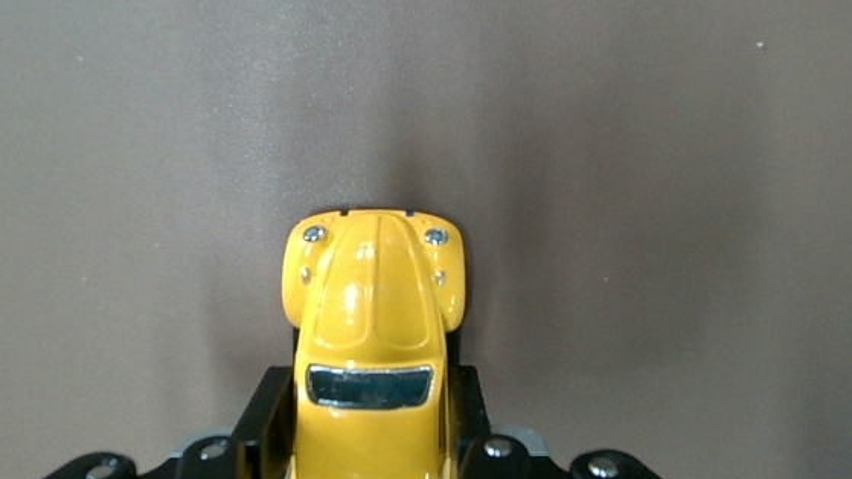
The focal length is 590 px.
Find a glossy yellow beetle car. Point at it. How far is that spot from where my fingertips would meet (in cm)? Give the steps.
Where the fingertips would meet: at (370, 397), depth ≈ 16.4 cm
Glossy yellow beetle car: at (374, 278), depth ≈ 14.1 cm
Forward = object depth - fingertip depth = 14.1 - 16.4 = -2.3 cm
Right of the fingertips ≈ 0.2 cm
Down from the fingertips ≈ -3.7 cm
Total distance = sqrt(forward^2 + right^2 + down^2) = sqrt((-2.3)^2 + 0.2^2 + (-3.7)^2) = 4.4 cm
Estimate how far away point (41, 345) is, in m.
0.168
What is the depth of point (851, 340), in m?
0.163
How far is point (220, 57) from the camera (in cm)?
16.0
